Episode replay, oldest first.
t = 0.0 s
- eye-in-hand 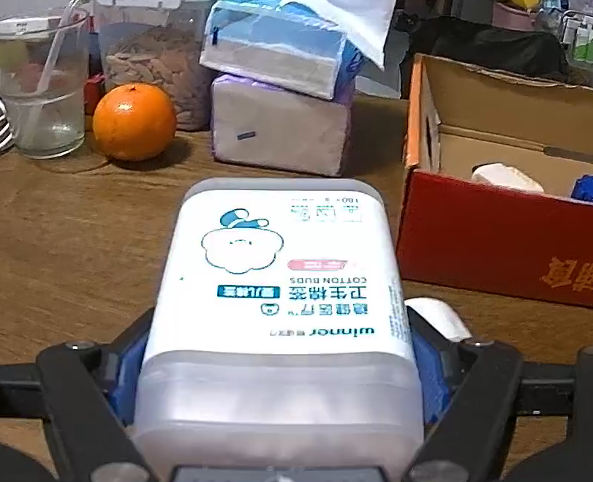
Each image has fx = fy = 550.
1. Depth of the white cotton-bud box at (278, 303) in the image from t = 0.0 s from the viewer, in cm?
10.8 centimetres
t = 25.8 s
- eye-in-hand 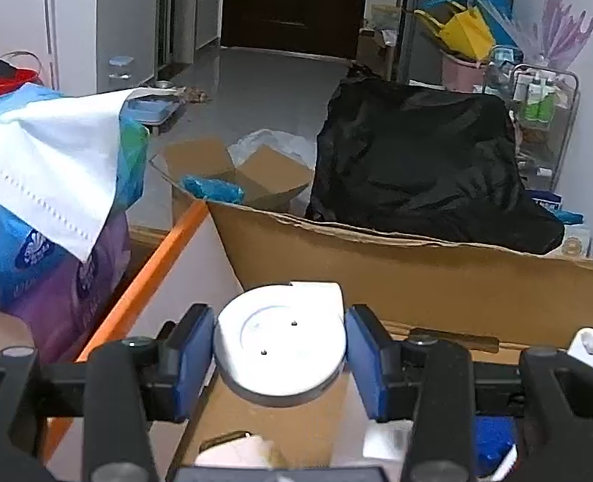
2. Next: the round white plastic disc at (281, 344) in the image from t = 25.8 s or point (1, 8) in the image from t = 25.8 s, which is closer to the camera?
the round white plastic disc at (281, 344) in the image from t = 25.8 s
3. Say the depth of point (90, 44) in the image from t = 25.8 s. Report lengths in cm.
237.4 centimetres
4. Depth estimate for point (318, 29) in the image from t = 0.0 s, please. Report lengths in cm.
35.0 centimetres
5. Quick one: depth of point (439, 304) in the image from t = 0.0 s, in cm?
23.8 centimetres
